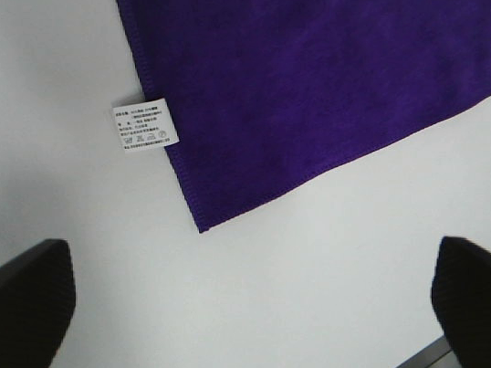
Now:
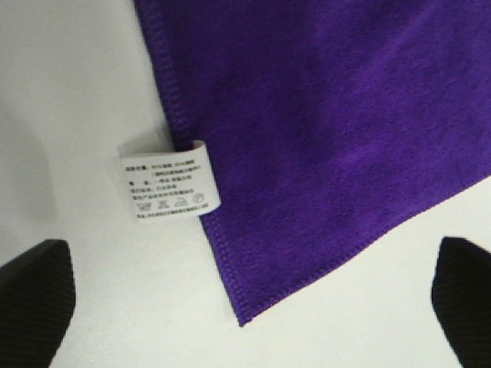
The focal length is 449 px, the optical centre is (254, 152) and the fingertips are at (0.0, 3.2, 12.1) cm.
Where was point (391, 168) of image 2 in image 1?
[308, 127]
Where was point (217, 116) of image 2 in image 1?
[174, 84]
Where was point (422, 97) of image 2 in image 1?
[327, 78]
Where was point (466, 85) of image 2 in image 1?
[364, 71]
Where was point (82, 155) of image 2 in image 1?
[90, 106]
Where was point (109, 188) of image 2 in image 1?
[107, 129]
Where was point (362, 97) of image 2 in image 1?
[280, 77]
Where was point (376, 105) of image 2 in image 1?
[291, 82]
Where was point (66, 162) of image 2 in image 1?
[80, 110]
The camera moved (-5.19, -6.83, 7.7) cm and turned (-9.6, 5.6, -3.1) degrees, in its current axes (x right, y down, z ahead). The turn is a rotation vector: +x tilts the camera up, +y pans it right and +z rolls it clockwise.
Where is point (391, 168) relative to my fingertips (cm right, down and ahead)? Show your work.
Same point in image 1: (308, 127)
Lens distortion: small
Corrected for the turn = (308, 127) rotated by (9.6, -5.6, 3.1) degrees = (268, 52)
Parallax in x = 268 - 391 = -123 px
Pixels from centre = 268 - 254 = 14 px
Depth = (focal length * move right - pixels from centre * move ahead) / parallax = (449 * (-5.19) - 14 * 7.7) / (-123) = (-2330.31 - 107.8) / (-123) = -2438.11 / (-123) = 19.8 cm
Right of the camera = (x - centre x) * depth / focal length = (391 - 254) * 19.8 / 449 = 6.0 cm
Down from the camera = (y - centre y) * depth / focal length = (168 - 152) * 19.8 / 449 = 0.7 cm
From the fingertips = (right, down, depth) - fingertips = (6.0, 0.7, 19.8) - (0.0, 3.2, 12.1) = (6.0, -2.5, 7.7) cm
Would the fingertips close on that exact spot? no
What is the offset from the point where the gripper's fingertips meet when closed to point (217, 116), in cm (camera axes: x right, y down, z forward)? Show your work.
Same point in image 1: (174, 84)
Lens distortion: small
Corrected for the turn = (174, 84) rotated by (9.6, -5.6, 3.1) degrees = (129, -4)
Parallax in y = -4 - 116 = -120 px
Pixels from centre = -4 - 152 = -156 px
Depth = (focal length * move down - pixels from centre * move ahead) / parallax = (449 * (-6.83) - (-156) * 7.7) / (-120) = (-3066.67 - (-1201.2)) / (-120) = -1865.47 / (-120) = 15.5 cm
Right of the camera = (x - centre x) * depth / focal length = (217 - 254) * 15.5 / 449 = -1.3 cm
Down from the camera = (y - centre y) * depth / focal length = (116 - 152) * 15.5 / 449 = -1.2 cm
From the fingertips = (right, down, depth) - fingertips = (-1.3, -1.2, 15.5) - (0.0, 3.2, 12.1) = (-1.3, -4.4, 3.4) cm
Would the fingertips close on that exact spot? no
